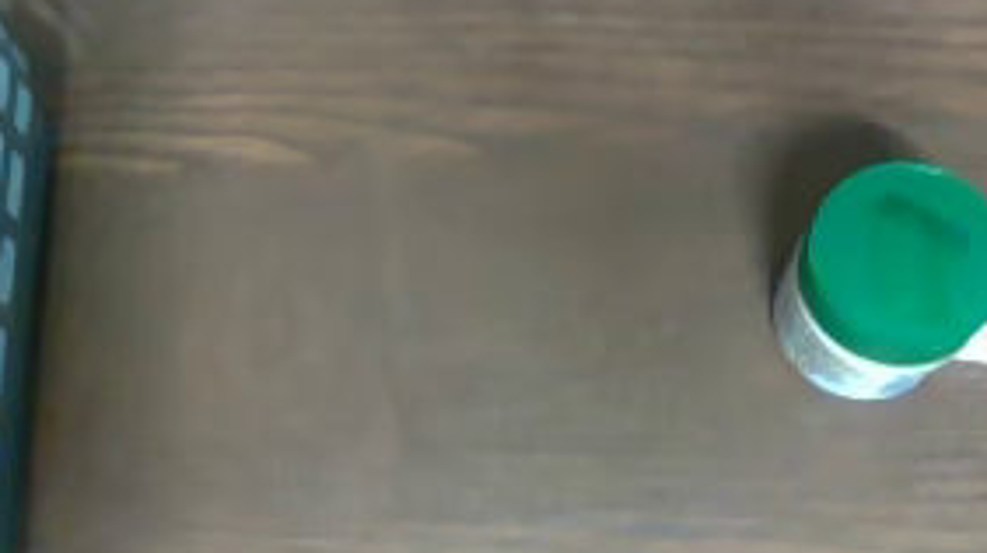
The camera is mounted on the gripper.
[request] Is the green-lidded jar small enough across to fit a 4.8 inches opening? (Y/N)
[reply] Y
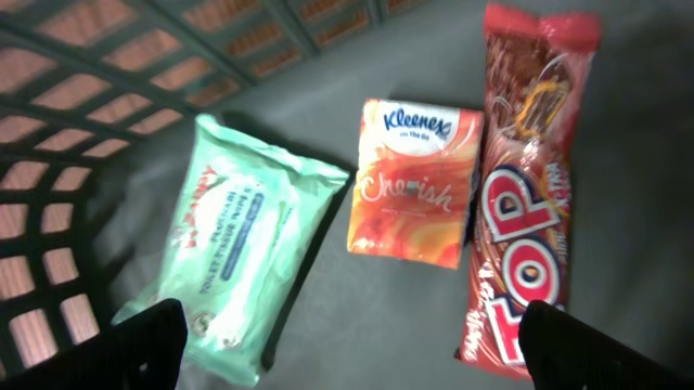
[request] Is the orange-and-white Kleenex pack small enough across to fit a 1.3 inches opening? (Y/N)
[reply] N
